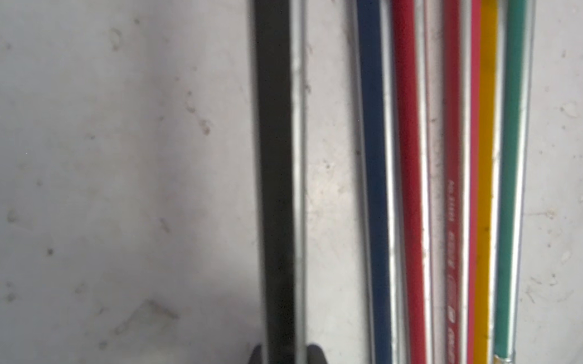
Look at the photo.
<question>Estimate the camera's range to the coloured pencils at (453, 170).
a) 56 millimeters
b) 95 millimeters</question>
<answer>b</answer>
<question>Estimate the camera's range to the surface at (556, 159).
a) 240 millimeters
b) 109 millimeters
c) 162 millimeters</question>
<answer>b</answer>
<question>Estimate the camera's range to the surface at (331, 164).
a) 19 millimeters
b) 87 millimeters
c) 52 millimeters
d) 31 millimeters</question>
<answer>b</answer>
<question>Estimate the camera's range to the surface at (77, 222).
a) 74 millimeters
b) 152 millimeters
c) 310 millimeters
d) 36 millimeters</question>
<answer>a</answer>
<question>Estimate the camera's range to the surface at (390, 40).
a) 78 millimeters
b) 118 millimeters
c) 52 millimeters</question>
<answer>a</answer>
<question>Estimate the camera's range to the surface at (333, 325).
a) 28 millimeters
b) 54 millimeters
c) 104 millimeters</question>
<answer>c</answer>
